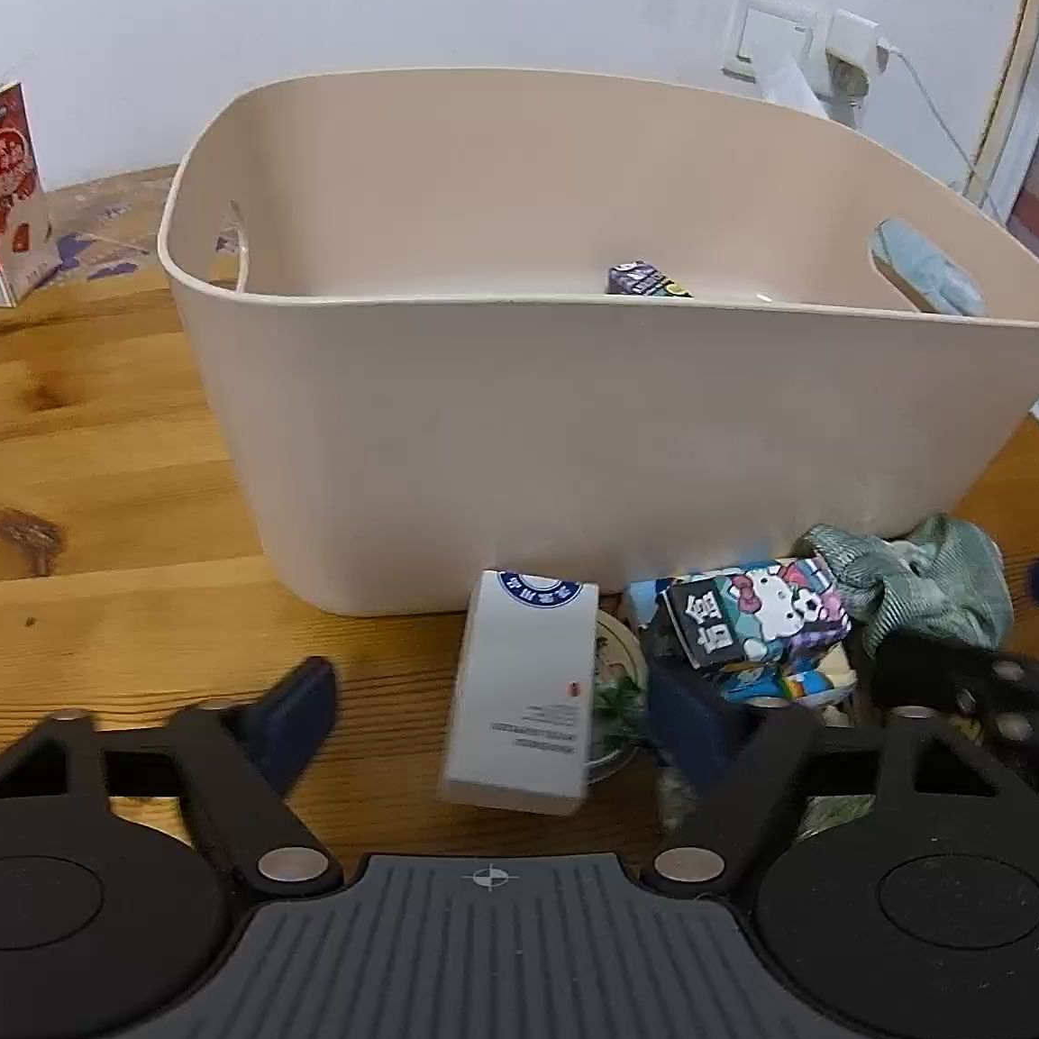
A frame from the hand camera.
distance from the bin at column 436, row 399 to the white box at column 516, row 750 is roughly 0.078m
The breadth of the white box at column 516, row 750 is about 0.031m.
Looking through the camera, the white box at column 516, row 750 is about 0.142m away.
